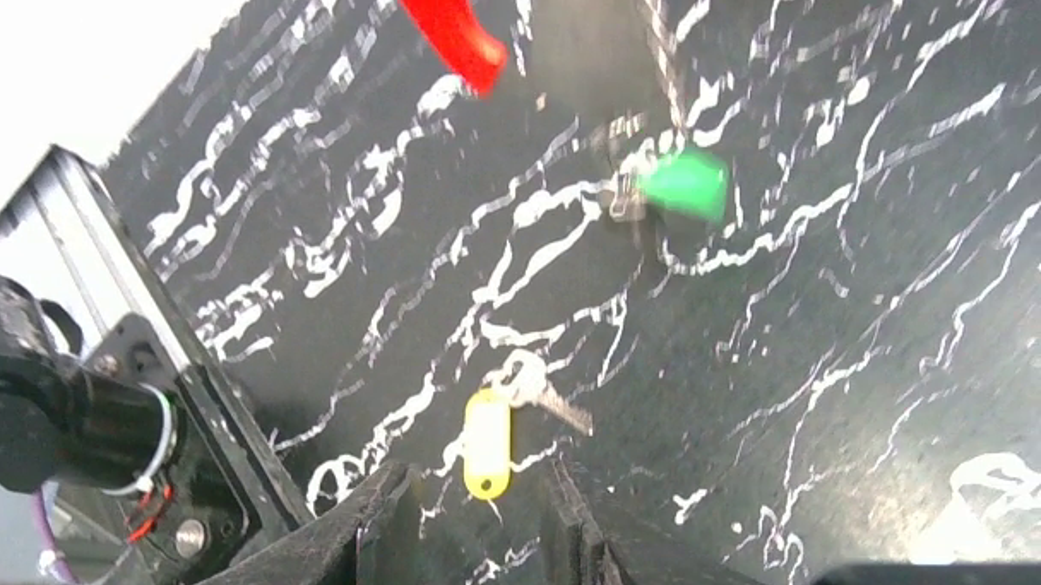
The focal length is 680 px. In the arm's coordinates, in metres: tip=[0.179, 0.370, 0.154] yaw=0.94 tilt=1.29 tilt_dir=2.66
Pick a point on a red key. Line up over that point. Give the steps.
Red key: at (461, 36)
Going straight down, the gripper lands at: (628, 541)
Offset right in the image: about 0.000 m
Offset up in the image: about 0.129 m
Image right, in the arm's axes = (cos(yaw), sin(yaw)) = (cos(0.94), sin(0.94)) = (0.590, 0.808)
Image up, in the arm's axes = (-sin(yaw), cos(yaw)) = (-0.808, 0.590)
Move = offset right * image right + offset up * image up = 0.000 * (0.590, 0.808) + 0.129 * (-0.808, 0.590) = (-0.104, 0.076) m
New position = tip + move = (0.179, 0.370) + (-0.104, 0.076) = (0.075, 0.446) m
Length of the move = sqrt((-0.104)^2 + 0.076^2) = 0.129 m
Lined up already (within 0.02 m)? 0.129 >= 0.02, so no
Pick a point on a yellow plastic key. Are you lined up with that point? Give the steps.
Yellow plastic key: at (487, 423)
Going straight down, the gripper lands at: (628, 541)
Offset right in the image: about -0.057 m
Offset up in the image: about 0.056 m
Image right, in the arm's axes = (cos(yaw), sin(yaw)) = (cos(0.94), sin(0.94)) = (0.590, 0.808)
Image up, in the arm's axes = (-sin(yaw), cos(yaw)) = (-0.808, 0.590)
Move = offset right * image right + offset up * image up = -0.057 * (0.590, 0.808) + 0.056 * (-0.808, 0.590) = (-0.079, -0.013) m
New position = tip + move = (0.179, 0.370) + (-0.079, -0.013) = (0.100, 0.357) m
Length of the move = sqrt((-0.079)^2 + (-0.013)^2) = 0.080 m
Lined up (within 0.02 m)? 0.080 >= 0.02, so no
